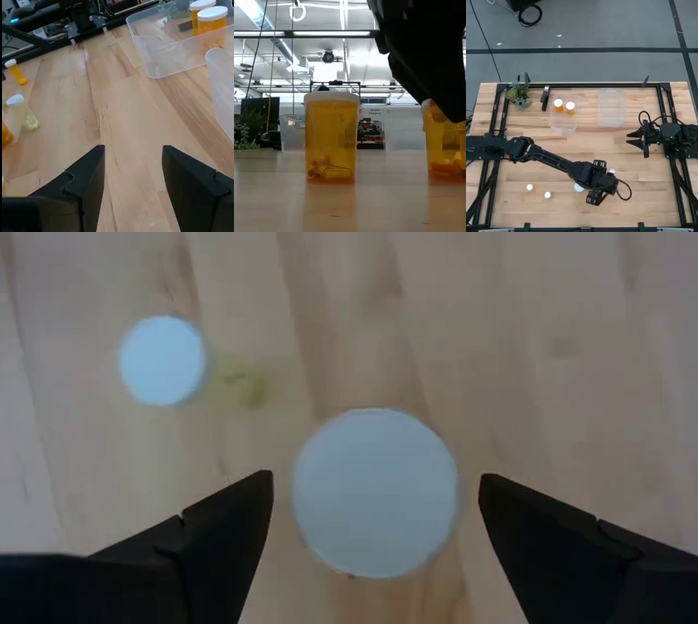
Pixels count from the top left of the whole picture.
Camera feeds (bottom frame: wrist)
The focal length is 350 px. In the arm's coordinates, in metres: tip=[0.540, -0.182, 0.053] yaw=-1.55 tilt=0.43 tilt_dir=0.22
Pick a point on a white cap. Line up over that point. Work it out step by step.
White cap: at (376, 492)
Where the gripper would land: (384, 493)
Offset right in the picture ≈ -0.002 m
Offset up in the picture ≈ 0.002 m
Picture right, in the arm's axes = (cos(yaw), sin(yaw)) = (cos(-1.55), sin(-1.55)) = (0.021, -1.000)
Picture up, in the arm's axes = (-sin(yaw), cos(yaw)) = (1.000, 0.021)
Move = offset right × picture right + offset up × picture up = -0.002 × (0.021, -1.000) + 0.002 × (1.000, 0.021) = (0.002, 0.002) m
New position = tip + move = (0.540, -0.182) + (0.002, 0.002) = (0.542, -0.180) m
Length of the move = √(0.002² + 0.002²) = 0.003 m
Lined up before moving (within 0.02 m)? 0.003 < 0.02, so yes
